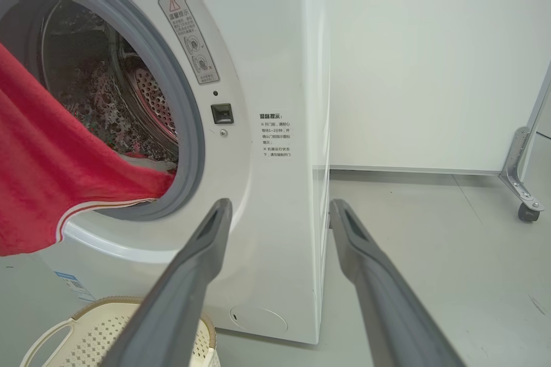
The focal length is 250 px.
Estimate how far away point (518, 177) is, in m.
0.73
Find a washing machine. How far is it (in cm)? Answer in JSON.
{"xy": [190, 78], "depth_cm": 23.9}
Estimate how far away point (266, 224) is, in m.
0.30
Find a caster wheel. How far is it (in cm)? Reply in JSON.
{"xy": [528, 215], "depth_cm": 64.6}
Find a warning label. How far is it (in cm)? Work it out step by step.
Location: (274, 123)
Endpoints: (274, 112), (277, 157)
Apparent size = √((277 - 274)² + (157 - 112)²) = 45 px
Real size ≈ 4.3 cm
Depth = focal length × real size / apparent size = 250 × 4.3 / 45 = 23.9 cm
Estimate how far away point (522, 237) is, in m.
0.61
